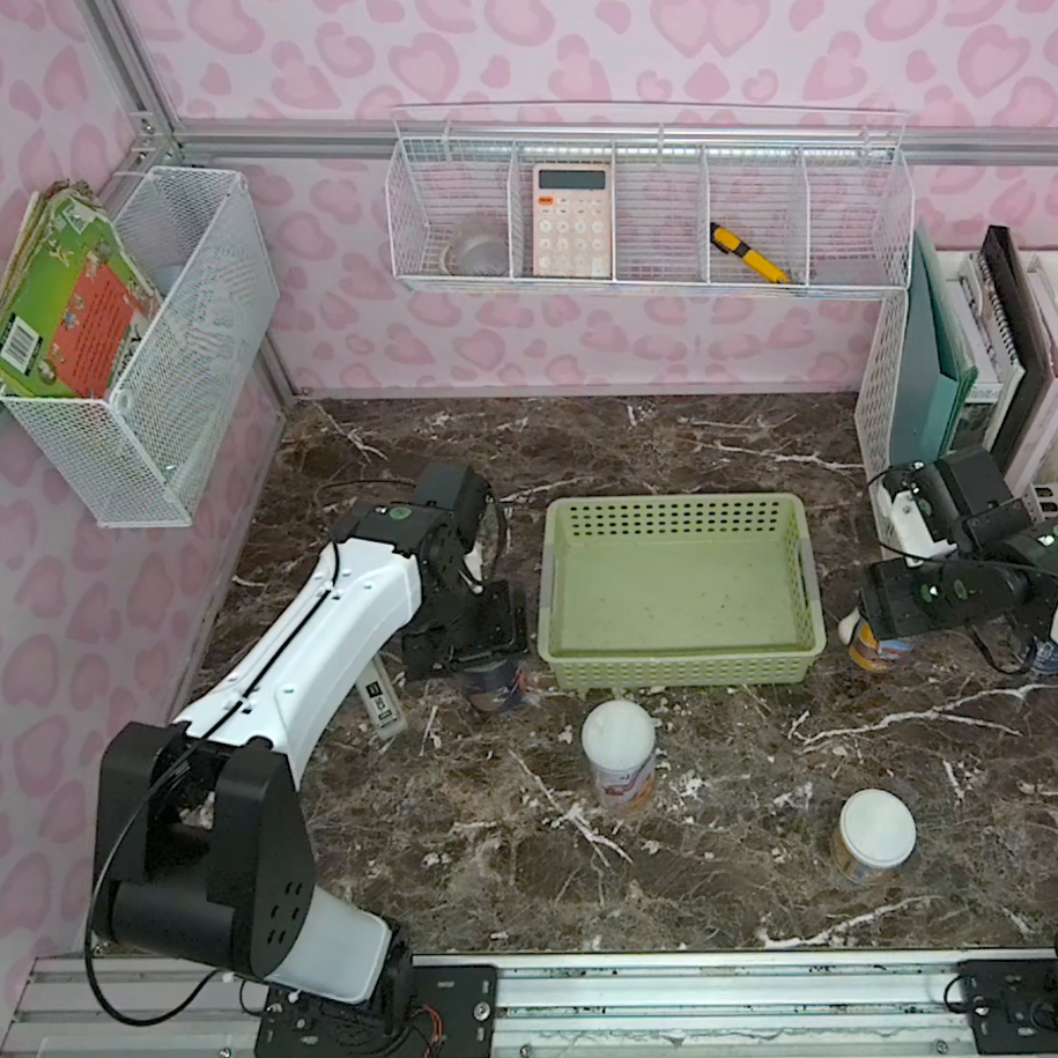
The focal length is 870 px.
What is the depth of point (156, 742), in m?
0.44
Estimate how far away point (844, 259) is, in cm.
103.3
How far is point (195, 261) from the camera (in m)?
0.81
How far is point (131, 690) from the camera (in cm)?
92.9
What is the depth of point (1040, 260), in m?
0.99
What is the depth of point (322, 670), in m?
0.51
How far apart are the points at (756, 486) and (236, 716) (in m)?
0.76
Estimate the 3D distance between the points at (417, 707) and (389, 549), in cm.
40.4
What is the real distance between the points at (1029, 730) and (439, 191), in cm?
88.0
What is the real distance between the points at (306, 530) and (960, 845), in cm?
82.8
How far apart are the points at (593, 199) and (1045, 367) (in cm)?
50.6
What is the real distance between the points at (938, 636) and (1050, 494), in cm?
27.7
